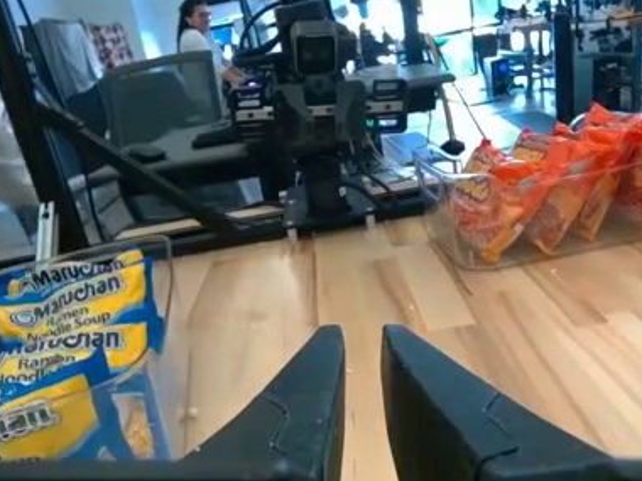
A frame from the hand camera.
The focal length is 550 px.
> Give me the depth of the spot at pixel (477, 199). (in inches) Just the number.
22.2
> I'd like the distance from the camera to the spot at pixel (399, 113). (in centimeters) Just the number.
58.0
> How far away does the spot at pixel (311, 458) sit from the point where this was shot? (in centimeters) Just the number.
5.7
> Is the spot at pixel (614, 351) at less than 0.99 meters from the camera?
Yes.
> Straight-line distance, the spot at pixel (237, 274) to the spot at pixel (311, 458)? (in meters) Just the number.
0.619
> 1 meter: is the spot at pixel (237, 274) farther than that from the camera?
No.
